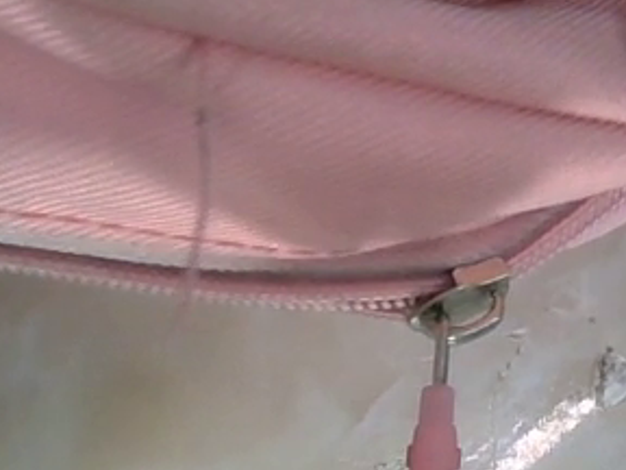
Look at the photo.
**Question:** How far off is the spot at pixel (x=255, y=373) from whoever took this picture?
(a) 305 mm (b) 184 mm
**Answer:** (b) 184 mm

**Question:** Depth to the spot at pixel (x=22, y=462), please.
(a) 119 mm (b) 83 mm (c) 171 mm (d) 58 mm
**Answer:** (c) 171 mm

**Question:** Give me the depth of the spot at pixel (x=459, y=116).
(a) 109 mm (b) 421 mm (c) 214 mm (d) 827 mm
**Answer:** (a) 109 mm

